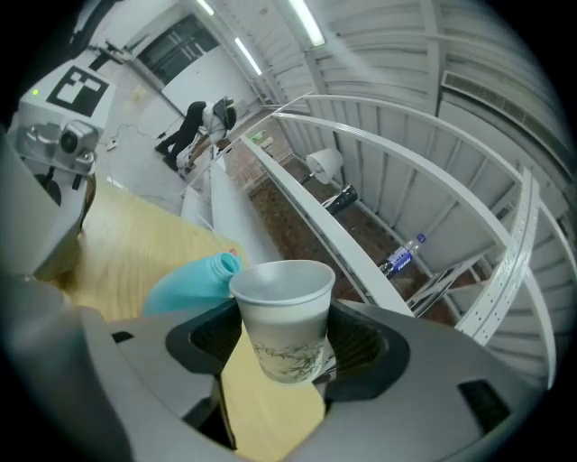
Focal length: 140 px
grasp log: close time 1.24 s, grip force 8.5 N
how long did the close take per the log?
The close took 1.24 s.
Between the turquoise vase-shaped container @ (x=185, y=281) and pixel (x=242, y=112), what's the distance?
6.3 m
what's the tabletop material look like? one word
wood
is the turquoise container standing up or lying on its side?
lying on its side
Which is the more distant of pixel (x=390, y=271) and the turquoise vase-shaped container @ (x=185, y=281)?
Pixel (x=390, y=271)
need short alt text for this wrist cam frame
A robot gripper holds a paper cup with a printed design in a workshop-like room.
